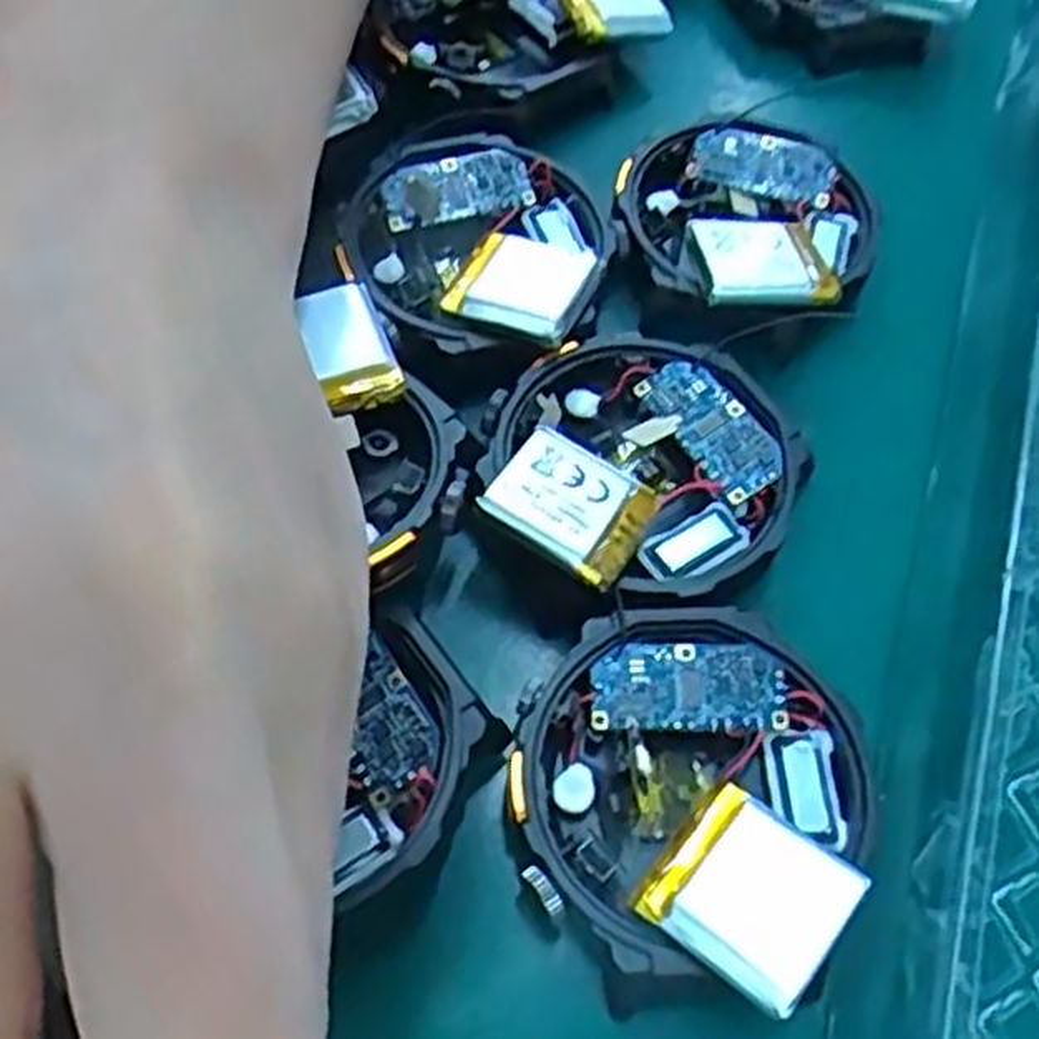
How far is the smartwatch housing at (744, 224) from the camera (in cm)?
20.0
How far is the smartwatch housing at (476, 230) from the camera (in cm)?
19.5
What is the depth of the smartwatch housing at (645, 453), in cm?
17.3
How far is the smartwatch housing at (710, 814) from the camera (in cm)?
14.6
